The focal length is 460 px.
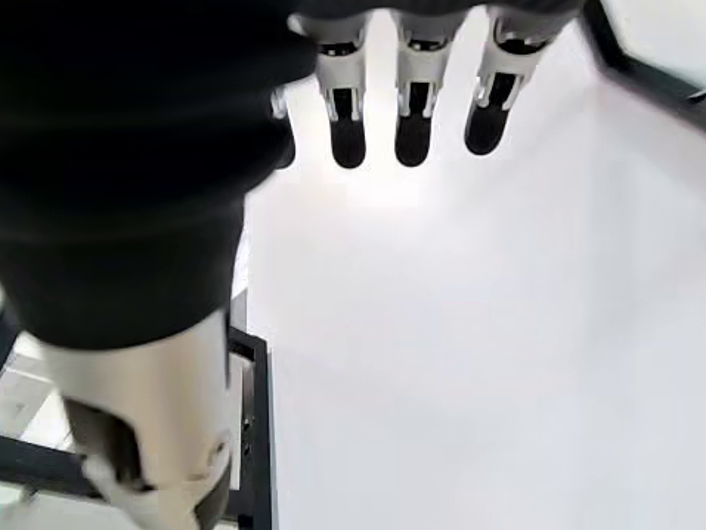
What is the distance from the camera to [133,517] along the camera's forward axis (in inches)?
3.99

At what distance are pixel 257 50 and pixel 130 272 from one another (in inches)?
1.13

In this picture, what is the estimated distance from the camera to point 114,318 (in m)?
0.056

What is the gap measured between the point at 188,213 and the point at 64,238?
13mm

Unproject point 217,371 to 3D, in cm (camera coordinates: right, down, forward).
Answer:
(-2.2, 1.7, 7.5)

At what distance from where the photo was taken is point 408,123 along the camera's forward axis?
0.187 m

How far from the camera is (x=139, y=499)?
92 mm

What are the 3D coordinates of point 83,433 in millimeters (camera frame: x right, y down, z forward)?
(-43, 27, 72)

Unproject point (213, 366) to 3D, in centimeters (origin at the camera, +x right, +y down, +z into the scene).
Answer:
(-2.2, 1.6, 7.2)

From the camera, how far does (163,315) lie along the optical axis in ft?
0.191

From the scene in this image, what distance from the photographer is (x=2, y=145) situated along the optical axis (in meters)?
0.044

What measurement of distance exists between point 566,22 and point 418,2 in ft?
0.165

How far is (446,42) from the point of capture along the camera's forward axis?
0.445ft

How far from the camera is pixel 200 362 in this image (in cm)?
6.8

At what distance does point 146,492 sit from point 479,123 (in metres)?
0.178

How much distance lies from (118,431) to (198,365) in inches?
0.76

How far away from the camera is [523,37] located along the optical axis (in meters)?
0.114

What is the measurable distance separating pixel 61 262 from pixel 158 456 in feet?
0.160
